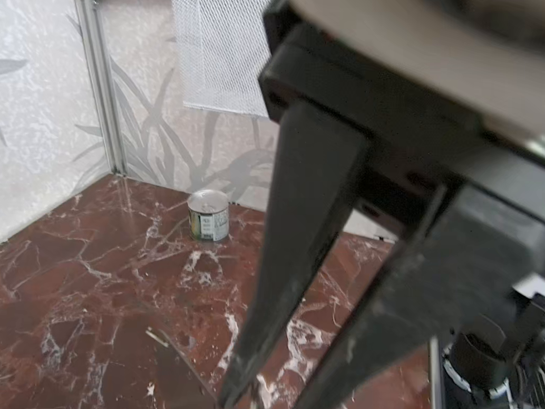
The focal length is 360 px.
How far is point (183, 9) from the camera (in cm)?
59.6
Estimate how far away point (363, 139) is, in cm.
8.2
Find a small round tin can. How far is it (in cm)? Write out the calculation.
Position in the image: (207, 202)
Edge pixels: (208, 189), (208, 240)
Size in the image = 240 - 189 = 51 px
Physical size ≈ 8.9 cm
Depth = focal length · physical size / size in the image = 360 · 8.9 / 51 = 62.8 cm
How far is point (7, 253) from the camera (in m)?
0.60
